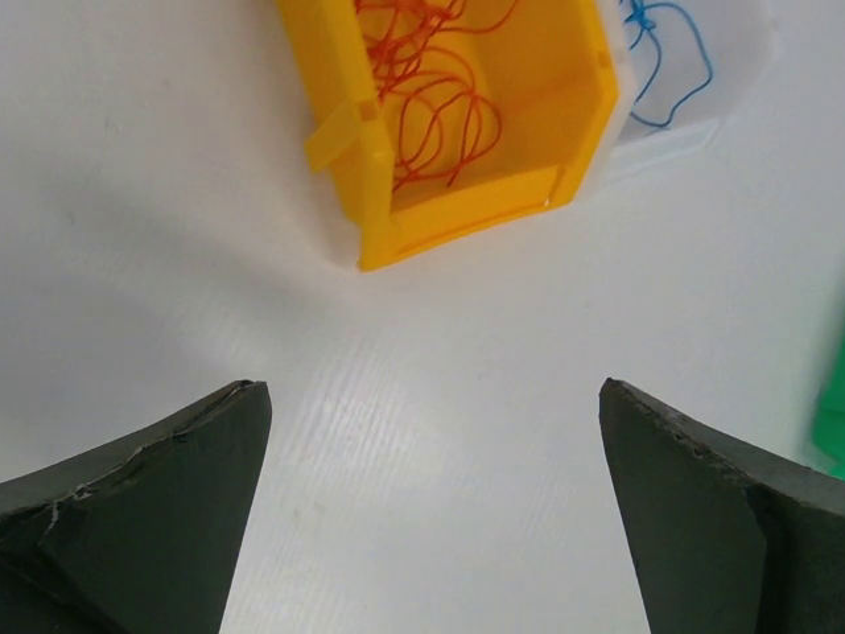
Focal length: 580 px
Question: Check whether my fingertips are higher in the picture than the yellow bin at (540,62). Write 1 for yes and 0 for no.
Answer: 0

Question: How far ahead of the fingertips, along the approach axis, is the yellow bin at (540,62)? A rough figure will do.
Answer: 19 centimetres

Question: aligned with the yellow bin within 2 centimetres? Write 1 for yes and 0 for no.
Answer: 0

